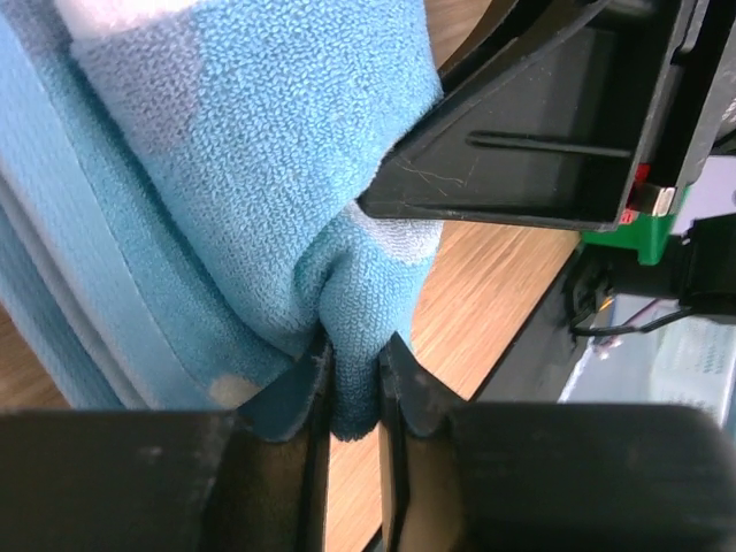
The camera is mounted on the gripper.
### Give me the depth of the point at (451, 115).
0.124 m.

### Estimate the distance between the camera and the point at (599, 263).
0.413 m.

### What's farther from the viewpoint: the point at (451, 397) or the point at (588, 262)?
The point at (588, 262).

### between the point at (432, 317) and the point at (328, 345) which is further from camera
The point at (432, 317).

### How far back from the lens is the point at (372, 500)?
0.216 m.

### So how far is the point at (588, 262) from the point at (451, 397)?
0.361 m.

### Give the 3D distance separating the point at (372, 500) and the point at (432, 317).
0.094 m.

